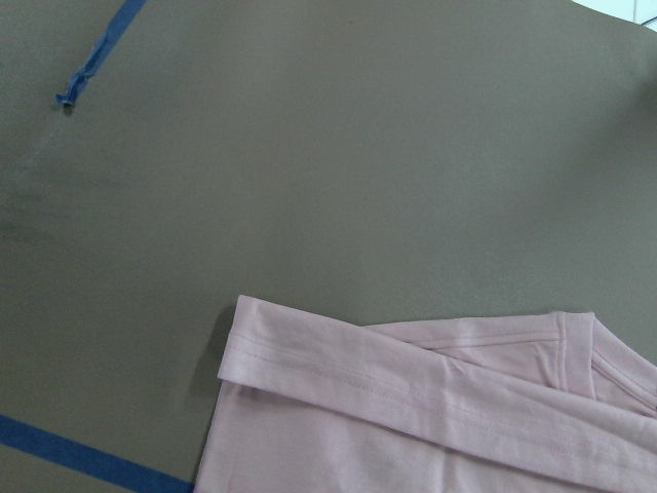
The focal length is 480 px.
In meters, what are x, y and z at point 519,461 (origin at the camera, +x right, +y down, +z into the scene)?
(0.094, 0.104, 0.234)

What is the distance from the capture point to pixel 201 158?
256 millimetres

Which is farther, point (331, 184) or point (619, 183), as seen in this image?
point (619, 183)

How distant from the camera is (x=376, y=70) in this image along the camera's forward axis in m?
0.303

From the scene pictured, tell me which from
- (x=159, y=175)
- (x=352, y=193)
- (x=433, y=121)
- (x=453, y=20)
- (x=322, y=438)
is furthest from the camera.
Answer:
(x=453, y=20)

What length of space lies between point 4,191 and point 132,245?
66mm

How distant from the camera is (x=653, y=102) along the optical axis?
1.143 ft

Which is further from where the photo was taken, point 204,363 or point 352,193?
point 352,193

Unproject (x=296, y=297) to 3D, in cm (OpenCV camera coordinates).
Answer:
(-1.7, 2.4, 24.1)

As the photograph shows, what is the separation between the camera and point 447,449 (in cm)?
23.0

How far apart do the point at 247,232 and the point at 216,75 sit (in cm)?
9.9

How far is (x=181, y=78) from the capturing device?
270 millimetres

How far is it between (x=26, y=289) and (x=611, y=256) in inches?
12.59

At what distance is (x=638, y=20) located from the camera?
555 mm

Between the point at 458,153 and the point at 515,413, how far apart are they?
0.152 m

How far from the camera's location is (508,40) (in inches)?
13.33

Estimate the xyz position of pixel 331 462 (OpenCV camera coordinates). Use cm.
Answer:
(0.1, 9.6, 21.6)

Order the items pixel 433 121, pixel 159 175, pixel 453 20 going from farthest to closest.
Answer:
1. pixel 453 20
2. pixel 433 121
3. pixel 159 175

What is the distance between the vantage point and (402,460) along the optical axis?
0.223m

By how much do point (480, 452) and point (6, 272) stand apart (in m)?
0.237

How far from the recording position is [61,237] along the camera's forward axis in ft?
0.742

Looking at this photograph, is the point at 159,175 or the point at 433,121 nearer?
the point at 159,175

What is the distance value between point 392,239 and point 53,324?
0.559ft
